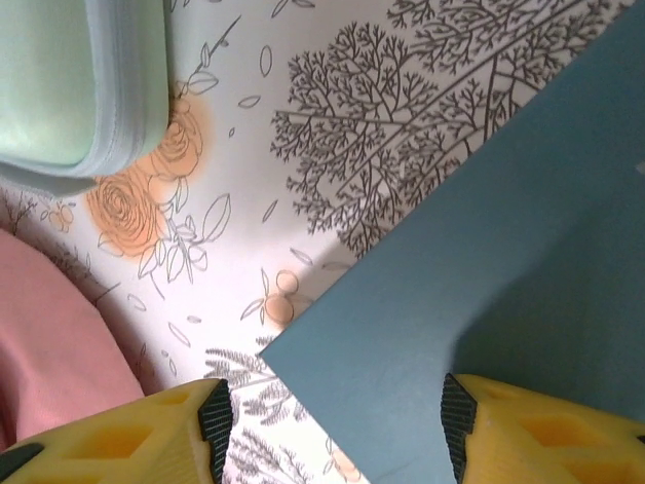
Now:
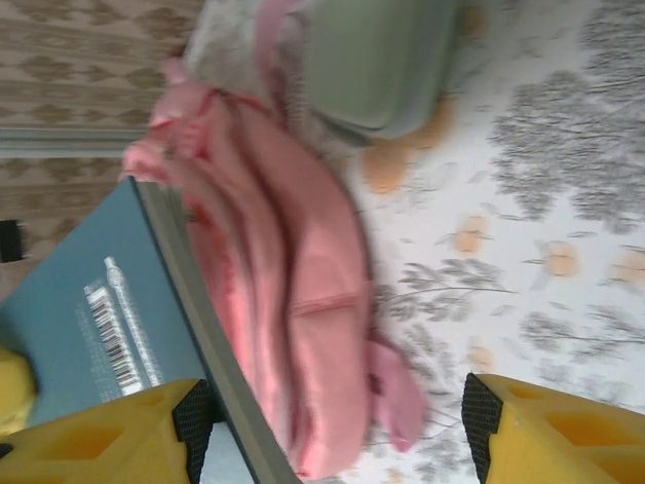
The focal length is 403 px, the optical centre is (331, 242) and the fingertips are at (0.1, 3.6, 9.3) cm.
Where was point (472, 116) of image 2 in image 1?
[239, 116]
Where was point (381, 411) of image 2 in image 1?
out of view
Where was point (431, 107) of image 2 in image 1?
[170, 110]
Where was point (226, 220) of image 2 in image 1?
out of view
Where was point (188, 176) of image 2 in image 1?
out of view
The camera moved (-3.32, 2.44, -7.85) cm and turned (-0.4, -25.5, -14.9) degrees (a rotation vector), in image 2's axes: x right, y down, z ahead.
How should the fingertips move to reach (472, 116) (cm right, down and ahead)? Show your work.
In image 1: (239, 116)
Lens distortion: small, but the point shifts too little to triangulate reliably
Estimated depth ≈ 19.4 cm
Right of the camera = (x − centre x) × depth / focal length = (472 − 331) × 19.4 / 403 = 6.8 cm
Down from the camera = (y − centre y) × depth / focal length = (116 − 242) × 19.4 / 403 = -6.1 cm
Offset = (right, down, depth) − fingertips = (6.8, -6.1, 19.4) − (0.1, 3.6, 9.3) = (6.7, -9.7, 10.1) cm
If I closed now, would that point be between the fingertips? no
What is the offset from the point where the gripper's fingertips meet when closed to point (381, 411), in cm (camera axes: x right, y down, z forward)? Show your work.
In image 1: out of view, so can't triangulate
Estimated depth ≈ 26.5 cm
Right of the camera = (x − centre x) × depth / focal length = (381 − 331) × 26.5 / 403 = 3.3 cm
Down from the camera = (y − centre y) × depth / focal length = (411 − 242) × 26.5 / 403 = 11.1 cm
Offset = (right, down, depth) − fingertips = (3.3, 11.1, 26.5) − (0.1, 3.6, 9.3) = (3.2, 7.5, 17.2) cm
If I closed now, would that point be between the fingertips? no
